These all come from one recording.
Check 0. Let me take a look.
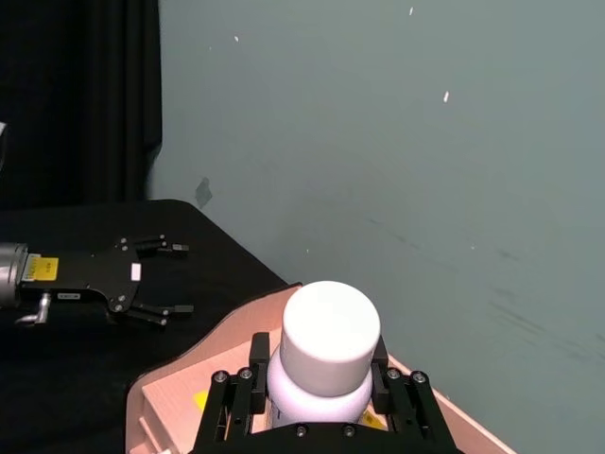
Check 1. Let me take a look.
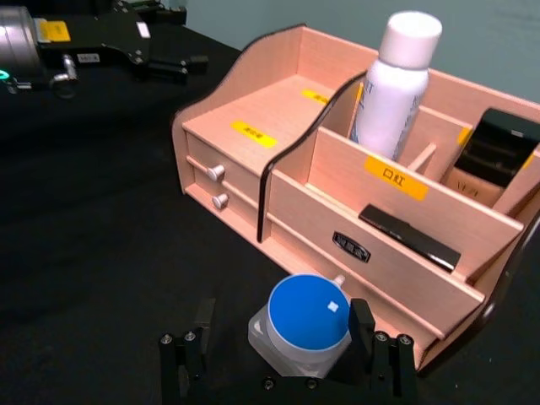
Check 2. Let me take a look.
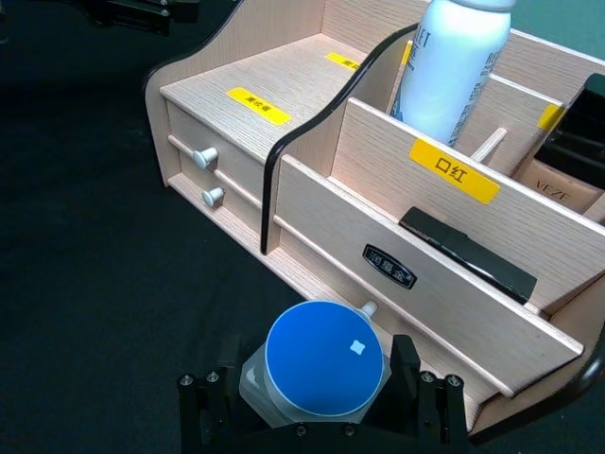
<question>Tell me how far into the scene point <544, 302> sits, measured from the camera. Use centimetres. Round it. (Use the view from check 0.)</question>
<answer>39</answer>
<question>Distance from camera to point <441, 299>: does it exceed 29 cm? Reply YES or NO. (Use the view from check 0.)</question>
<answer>YES</answer>
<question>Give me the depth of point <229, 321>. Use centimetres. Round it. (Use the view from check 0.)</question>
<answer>36</answer>
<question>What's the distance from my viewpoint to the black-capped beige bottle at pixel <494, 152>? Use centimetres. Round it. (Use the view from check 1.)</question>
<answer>22</answer>
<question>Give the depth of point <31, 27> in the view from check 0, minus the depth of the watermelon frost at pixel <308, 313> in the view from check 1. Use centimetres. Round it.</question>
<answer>58</answer>
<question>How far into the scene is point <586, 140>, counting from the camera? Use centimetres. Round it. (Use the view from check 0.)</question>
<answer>34</answer>
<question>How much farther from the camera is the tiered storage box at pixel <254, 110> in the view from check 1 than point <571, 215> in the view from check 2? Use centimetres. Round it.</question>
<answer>16</answer>
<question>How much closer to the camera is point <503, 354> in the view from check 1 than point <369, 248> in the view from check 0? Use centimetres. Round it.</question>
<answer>28</answer>
